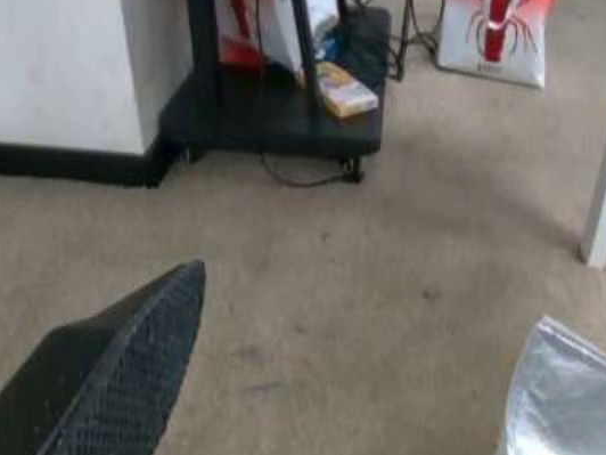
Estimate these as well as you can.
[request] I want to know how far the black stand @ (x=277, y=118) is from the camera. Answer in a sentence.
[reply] As far as I can tell, the black stand @ (x=277, y=118) is 43.7 inches from the camera.
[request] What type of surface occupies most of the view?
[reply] A beige, carpet-like floor with some dark stains
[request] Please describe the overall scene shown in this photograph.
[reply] The photograph looks down on an indoor floor, with a black stand on casters near a white wall that has a black baseboard. Several items rest on the stand's lower shelf, and a bag bearing a red crustacean design lies nearby at the upper right. A dark, textured gripper finger enters from the lower left, and a shiny silver object is partly visible at the lower right.
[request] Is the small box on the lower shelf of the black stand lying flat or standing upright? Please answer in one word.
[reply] Flat
